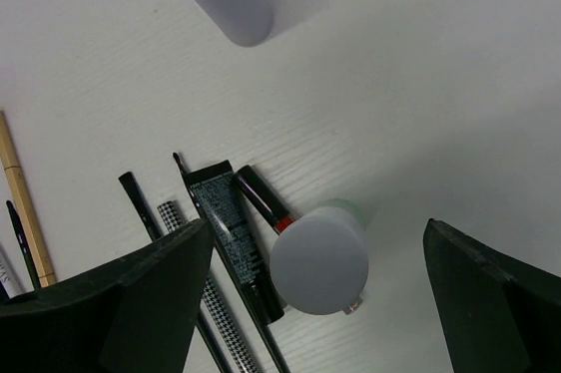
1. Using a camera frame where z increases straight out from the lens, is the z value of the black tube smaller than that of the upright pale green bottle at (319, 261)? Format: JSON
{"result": "no"}
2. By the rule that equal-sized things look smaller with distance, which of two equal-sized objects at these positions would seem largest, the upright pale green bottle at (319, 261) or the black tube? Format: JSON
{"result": "the upright pale green bottle"}
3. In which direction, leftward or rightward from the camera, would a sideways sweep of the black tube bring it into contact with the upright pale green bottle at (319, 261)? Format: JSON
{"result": "rightward"}
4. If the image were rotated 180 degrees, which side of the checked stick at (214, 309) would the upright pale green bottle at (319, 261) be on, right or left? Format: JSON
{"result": "left"}
